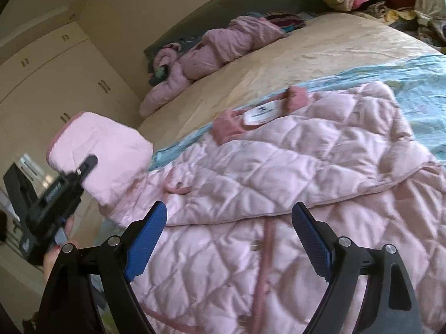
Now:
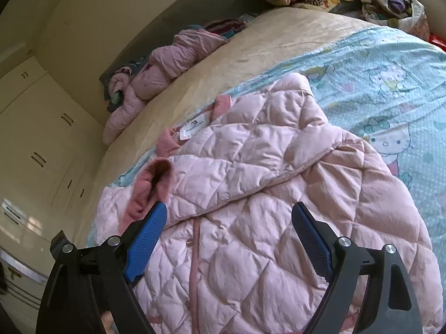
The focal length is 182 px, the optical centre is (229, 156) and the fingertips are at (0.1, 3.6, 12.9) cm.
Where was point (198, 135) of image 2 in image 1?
[277, 123]
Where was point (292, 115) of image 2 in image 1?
[385, 125]
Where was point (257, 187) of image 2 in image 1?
[353, 194]
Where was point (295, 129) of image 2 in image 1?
[387, 140]
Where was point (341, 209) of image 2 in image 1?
[428, 229]
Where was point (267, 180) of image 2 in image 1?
[365, 188]
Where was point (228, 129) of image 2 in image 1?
[317, 124]
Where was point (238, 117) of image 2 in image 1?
[327, 113]
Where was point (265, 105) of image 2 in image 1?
[357, 108]
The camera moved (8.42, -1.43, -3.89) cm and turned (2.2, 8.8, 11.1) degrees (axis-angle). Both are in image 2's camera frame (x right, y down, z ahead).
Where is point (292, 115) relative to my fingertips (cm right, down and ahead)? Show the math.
Match in image 1: (385, 125)
Lens distortion: too large to triangulate
Estimated depth ≈ 25.6 cm
Right of the camera ≈ 9.5 cm
Down from the camera ≈ -6.1 cm
From the fingertips = (right, down, depth) − fingertips = (9.5, -6.1, 25.6) − (0.1, 3.6, 12.9) = (9.4, -9.7, 12.7) cm
Between the fingers? no
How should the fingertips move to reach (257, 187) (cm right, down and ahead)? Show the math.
Match in image 1: (353, 194)
Lens distortion: too large to triangulate
Estimated depth ≈ 22.5 cm
Right of the camera = (x − centre x) × depth / focal length = (257 − 229) × 22.5 / 182 = 3.5 cm
Down from the camera = (y − centre y) × depth / focal length = (187 − 156) × 22.5 / 182 = 3.8 cm
From the fingertips = (right, down, depth) − fingertips = (3.5, 3.8, 22.5) − (0.1, 3.6, 12.9) = (3.4, 0.2, 9.6) cm
Between the fingers? no
